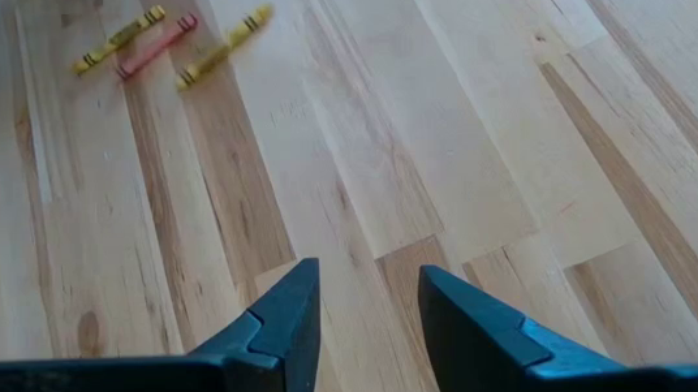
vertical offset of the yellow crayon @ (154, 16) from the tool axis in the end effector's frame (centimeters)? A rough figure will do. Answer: Up by 8 centimeters.
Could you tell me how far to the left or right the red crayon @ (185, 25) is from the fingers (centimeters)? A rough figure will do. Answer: Left by 13 centimeters.
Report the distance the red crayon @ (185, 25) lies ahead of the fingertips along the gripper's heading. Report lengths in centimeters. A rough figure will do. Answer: 26 centimeters.
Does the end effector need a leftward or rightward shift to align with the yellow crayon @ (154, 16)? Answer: Left.
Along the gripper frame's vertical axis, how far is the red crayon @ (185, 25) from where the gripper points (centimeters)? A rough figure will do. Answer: Up by 7 centimeters.
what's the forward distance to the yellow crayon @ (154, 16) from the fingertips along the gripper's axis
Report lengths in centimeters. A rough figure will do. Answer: 27 centimeters.
